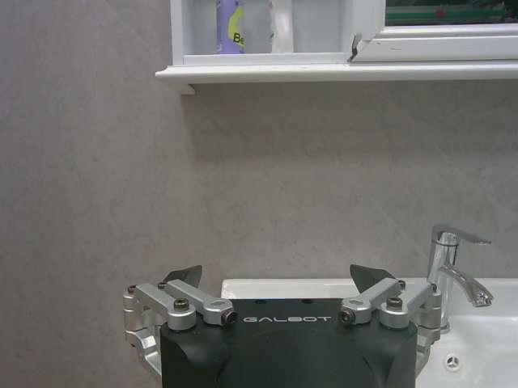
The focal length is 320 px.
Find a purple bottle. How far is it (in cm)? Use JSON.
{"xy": [231, 38], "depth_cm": 49.7}
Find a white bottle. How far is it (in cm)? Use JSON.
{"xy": [279, 40], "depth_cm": 58.0}
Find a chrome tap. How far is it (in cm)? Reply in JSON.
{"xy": [447, 238], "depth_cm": 54.0}
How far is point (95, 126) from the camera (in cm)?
62.5
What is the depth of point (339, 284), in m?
0.631
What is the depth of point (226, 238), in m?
0.644
